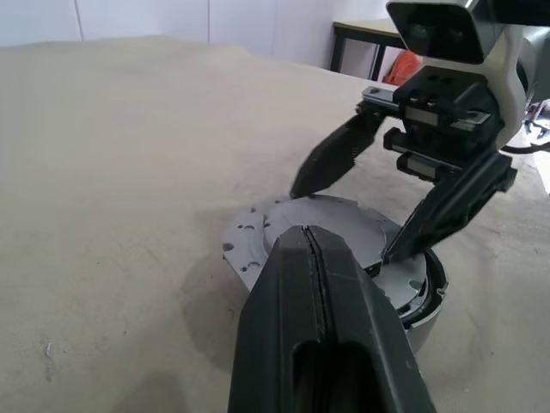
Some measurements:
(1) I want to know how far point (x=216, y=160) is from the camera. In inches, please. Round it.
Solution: Close to 12 inches.
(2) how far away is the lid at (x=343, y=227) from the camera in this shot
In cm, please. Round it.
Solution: About 17 centimetres from the camera.
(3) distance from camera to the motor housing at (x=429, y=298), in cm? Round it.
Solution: About 14 centimetres.
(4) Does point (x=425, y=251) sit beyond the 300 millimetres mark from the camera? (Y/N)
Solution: N
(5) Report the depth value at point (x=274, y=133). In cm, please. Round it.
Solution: Roughly 37 centimetres.
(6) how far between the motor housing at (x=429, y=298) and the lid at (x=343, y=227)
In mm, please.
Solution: I get 50 millimetres.
